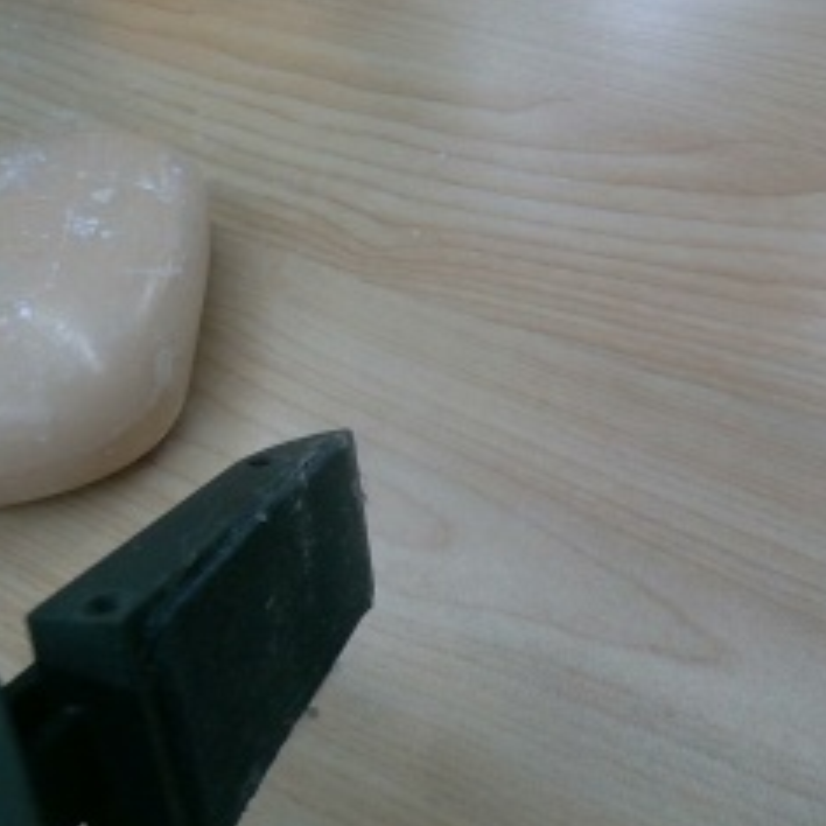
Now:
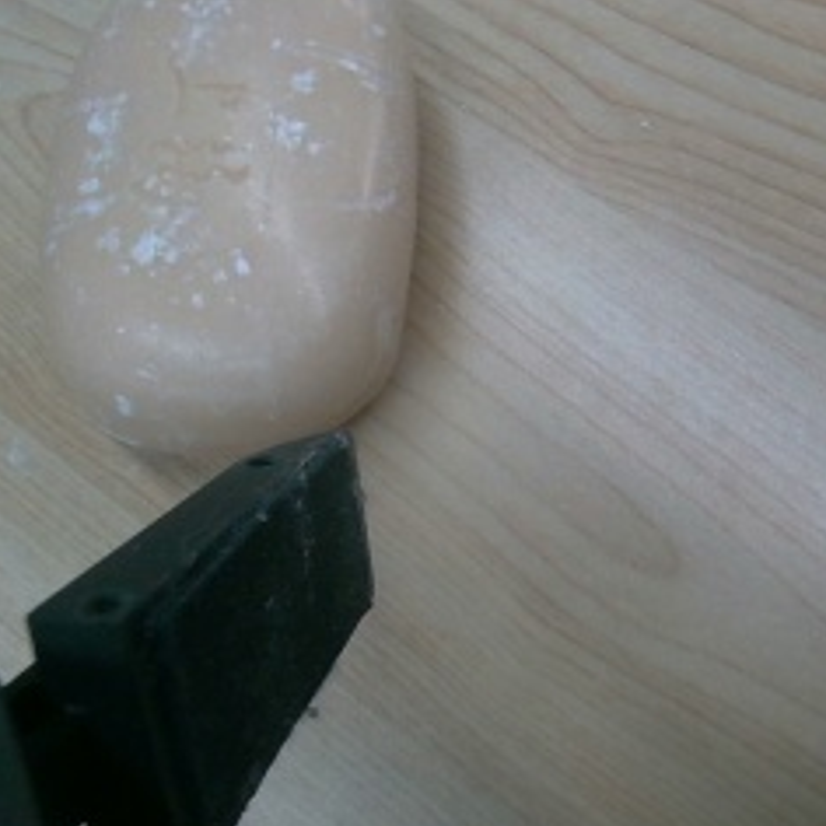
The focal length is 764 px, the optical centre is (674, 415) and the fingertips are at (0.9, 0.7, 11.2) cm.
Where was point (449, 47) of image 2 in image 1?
[251, 204]
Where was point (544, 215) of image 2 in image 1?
[328, 300]
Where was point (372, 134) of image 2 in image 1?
[163, 227]
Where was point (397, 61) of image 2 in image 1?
[192, 190]
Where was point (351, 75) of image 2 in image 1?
[147, 192]
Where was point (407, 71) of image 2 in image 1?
[204, 205]
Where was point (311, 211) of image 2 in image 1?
[98, 274]
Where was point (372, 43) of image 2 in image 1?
[169, 176]
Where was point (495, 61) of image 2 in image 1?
[289, 210]
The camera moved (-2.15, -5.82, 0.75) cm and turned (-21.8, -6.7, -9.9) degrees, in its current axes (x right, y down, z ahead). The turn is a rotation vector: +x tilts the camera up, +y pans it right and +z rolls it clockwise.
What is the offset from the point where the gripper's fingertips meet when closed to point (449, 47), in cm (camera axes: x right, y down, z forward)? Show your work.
Match in image 1: (251, 204)
Lens distortion: small
Without the rotation = (251, 204) rotated by (21.8, 6.7, 9.9) degrees = (359, -219)
Disparity in y = -219 − 47 = -266 px
Pixels from centre = -219 − 415 = -634 px
Depth = (focal length × move down − pixels from centre × move ahead) / disparity = (764 × (-5.82) − (-634) × 0.75) / (-266) = (-4446.48 − (-475.5)) / (-266) = -3970.98 / (-266) = 14.9 cm
Right of the camera = (x − centre x) × depth / focal length = (449 − 674) × 14.9 / 764 = -4.4 cm
Down from the camera = (y − centre y) × depth / focal length = (47 − 415) × 14.9 / 764 = -7.2 cm
Offset = (right, down, depth) − fingertips = (-4.4, -7.2, 14.9) − (0.9, 0.7, 11.2) = (-5.3, -7.9, 3.7) cm
Would closing now pinch that exact spot? no
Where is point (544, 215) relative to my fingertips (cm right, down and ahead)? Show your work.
Match in image 1: (328, 300)
Lens distortion: small
Without the rotation = (328, 300) rotated by (21.8, 6.7, 9.9) degrees = (440, -78)
Disparity in y = -78 − 215 = -293 px
Pixels from centre = -78 − 415 = -493 px
Depth = (focal length × move down − pixels from centre × move ahead) / disparity = (764 × (-5.82) − (-493) × 0.75) / (-293) = (-4446.48 − (-369.75)) / (-293) = -4076.73 / (-293) = 13.9 cm
Right of the camera = (x − centre x) × depth / focal length = (544 − 674) × 13.9 / 764 = -2.4 cm
Down from the camera = (y − centre y) × depth / focal length = (215 − 415) × 13.9 / 764 = -3.6 cm
Offset = (right, down, depth) − fingertips = (-2.4, -3.6, 13.9) − (0.9, 0.7, 11.2) = (-3.3, -4.3, 2.7) cm
Would closing now pinch that exact spot? no
